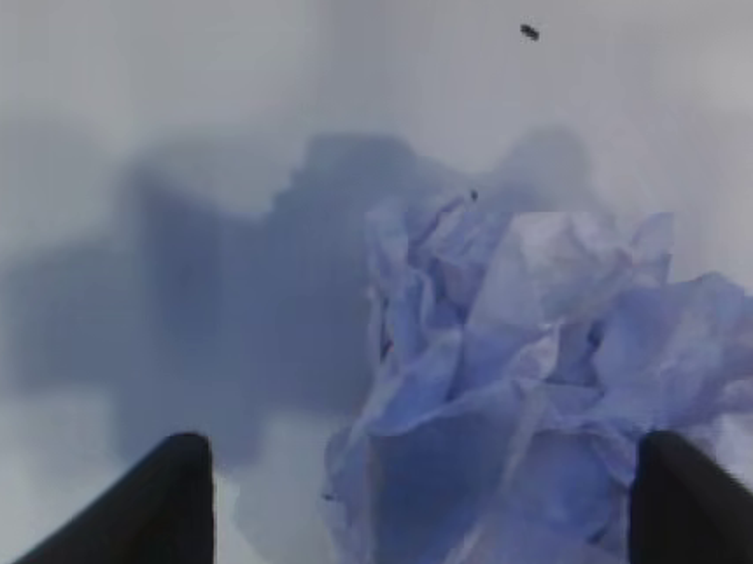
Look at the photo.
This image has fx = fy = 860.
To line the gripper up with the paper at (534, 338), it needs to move 0.7 inches right.
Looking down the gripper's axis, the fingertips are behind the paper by 0.7 inches.
